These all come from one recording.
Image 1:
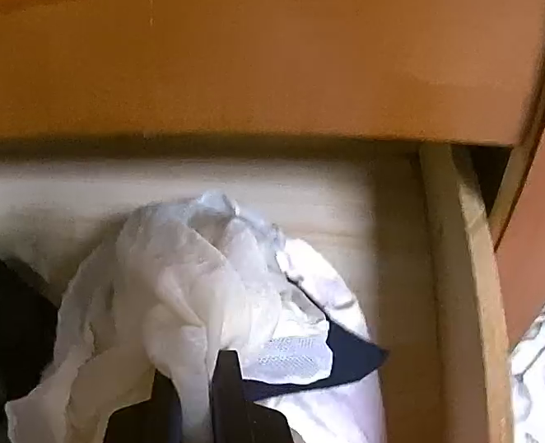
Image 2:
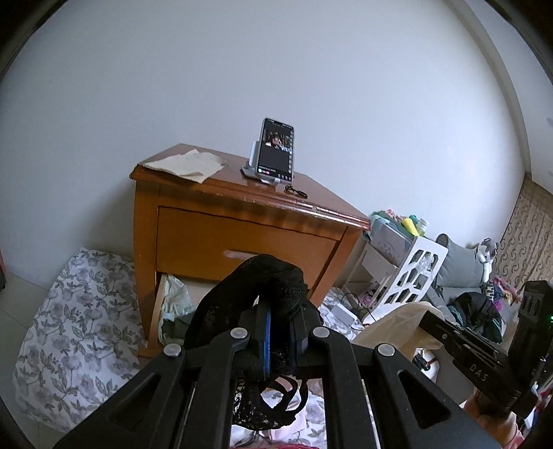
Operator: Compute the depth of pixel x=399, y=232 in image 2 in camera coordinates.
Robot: 30.5 inches.
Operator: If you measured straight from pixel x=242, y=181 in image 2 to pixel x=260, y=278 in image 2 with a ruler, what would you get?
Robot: 11.0 inches.
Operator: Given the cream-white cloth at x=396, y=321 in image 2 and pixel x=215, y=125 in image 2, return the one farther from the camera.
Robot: Pixel x=215, y=125 in image 2.
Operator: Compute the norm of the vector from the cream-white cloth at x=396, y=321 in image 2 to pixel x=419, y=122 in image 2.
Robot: 39.5 inches.
